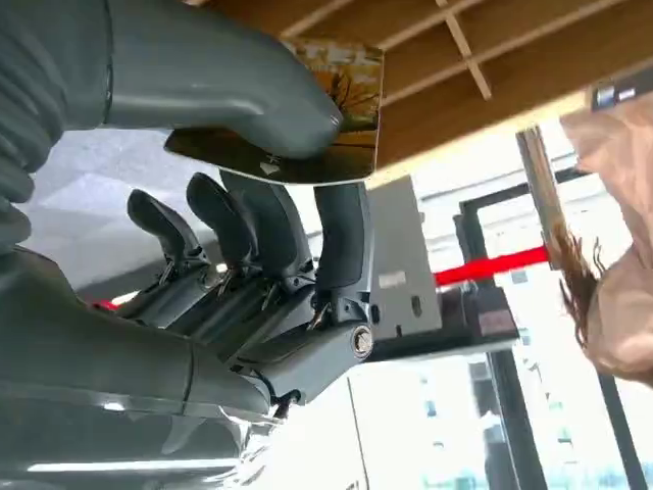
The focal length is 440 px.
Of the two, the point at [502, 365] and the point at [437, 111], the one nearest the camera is the point at [437, 111].
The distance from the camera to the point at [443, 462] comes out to three hundred fifty centimetres.
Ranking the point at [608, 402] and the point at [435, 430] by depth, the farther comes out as the point at [435, 430].
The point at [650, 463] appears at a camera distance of two hundred seventy-five centimetres.
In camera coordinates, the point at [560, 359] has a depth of three hundred eleven centimetres.
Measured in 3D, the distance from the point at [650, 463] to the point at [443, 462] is one hundred forty centimetres.
